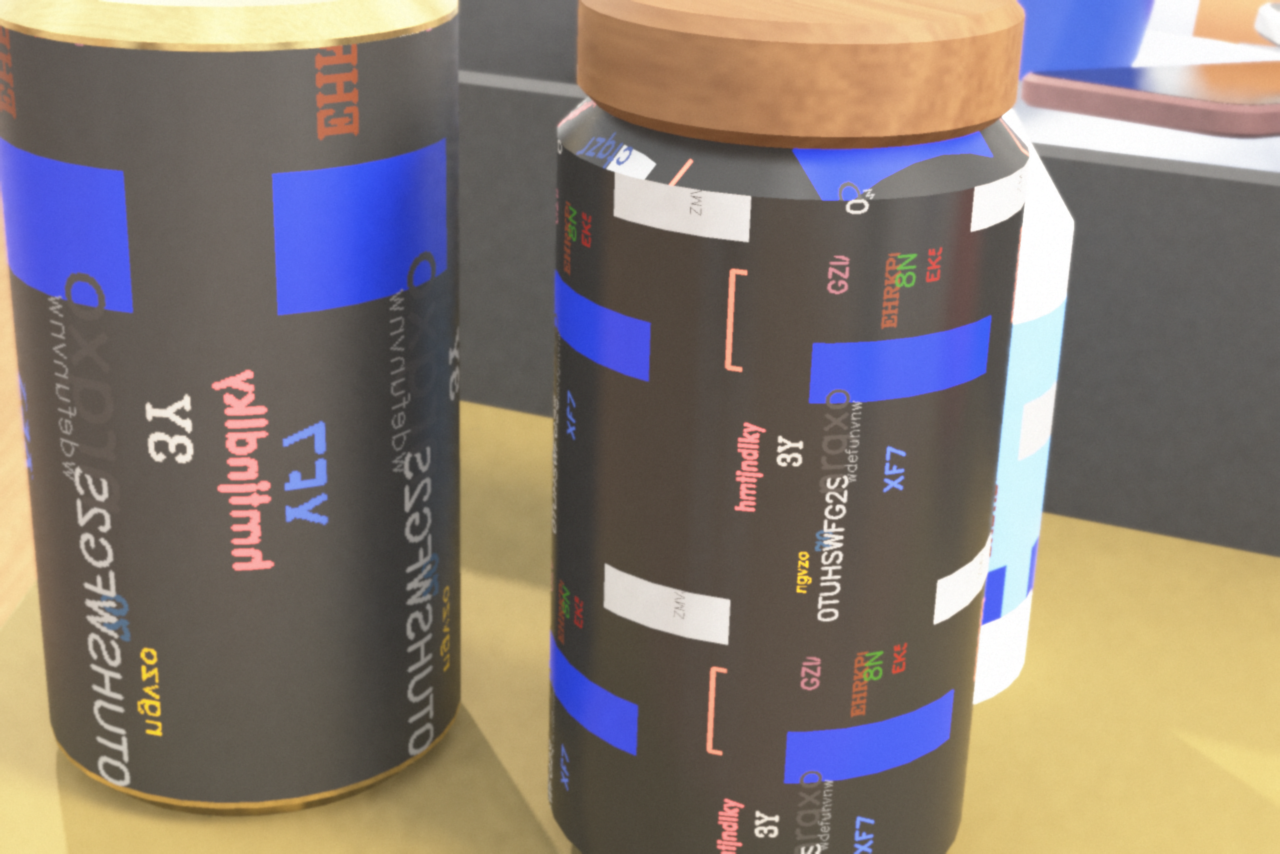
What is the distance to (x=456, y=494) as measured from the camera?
12.23 inches

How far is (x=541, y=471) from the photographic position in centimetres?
42.9

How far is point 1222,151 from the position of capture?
639 millimetres

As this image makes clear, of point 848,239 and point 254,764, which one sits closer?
point 848,239

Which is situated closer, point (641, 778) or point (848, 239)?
point (848, 239)

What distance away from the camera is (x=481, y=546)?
0.394 meters

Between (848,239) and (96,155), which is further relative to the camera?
(96,155)

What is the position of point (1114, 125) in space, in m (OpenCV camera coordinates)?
(0.158, -0.100, 0.665)

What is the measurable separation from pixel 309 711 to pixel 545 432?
16.3 cm

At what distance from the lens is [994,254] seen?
0.826 ft

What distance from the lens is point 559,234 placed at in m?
0.264

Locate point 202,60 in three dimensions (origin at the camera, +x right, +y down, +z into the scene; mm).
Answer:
(-56, -47, 256)

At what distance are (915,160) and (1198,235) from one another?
6.37 inches

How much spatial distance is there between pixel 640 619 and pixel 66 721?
0.099 m

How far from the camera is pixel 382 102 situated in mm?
269

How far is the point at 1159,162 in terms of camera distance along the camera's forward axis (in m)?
0.390

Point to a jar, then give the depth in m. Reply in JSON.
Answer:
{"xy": [778, 418], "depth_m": 0.247}

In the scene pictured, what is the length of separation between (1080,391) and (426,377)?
0.165m
